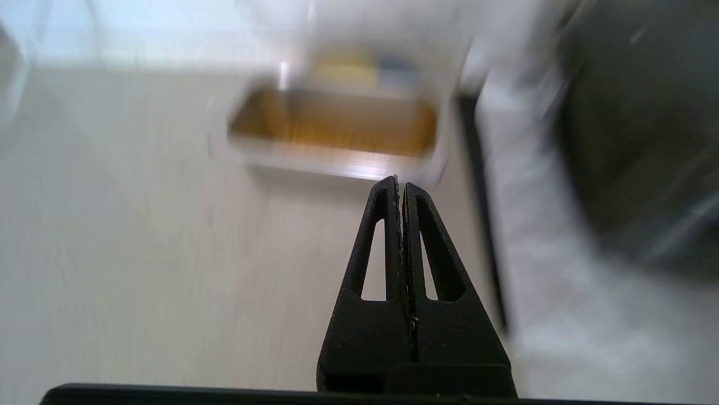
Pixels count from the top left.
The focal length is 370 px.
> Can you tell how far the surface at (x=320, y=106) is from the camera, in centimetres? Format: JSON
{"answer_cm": 45.7}
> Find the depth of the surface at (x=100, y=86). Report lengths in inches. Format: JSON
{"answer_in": 23.8}
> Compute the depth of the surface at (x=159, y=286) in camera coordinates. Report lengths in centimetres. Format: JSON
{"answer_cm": 37.7}
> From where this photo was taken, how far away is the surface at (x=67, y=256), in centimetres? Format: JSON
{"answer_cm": 40.4}
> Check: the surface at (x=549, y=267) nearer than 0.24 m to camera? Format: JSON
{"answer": false}
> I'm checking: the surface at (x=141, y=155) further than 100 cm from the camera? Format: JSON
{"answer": false}
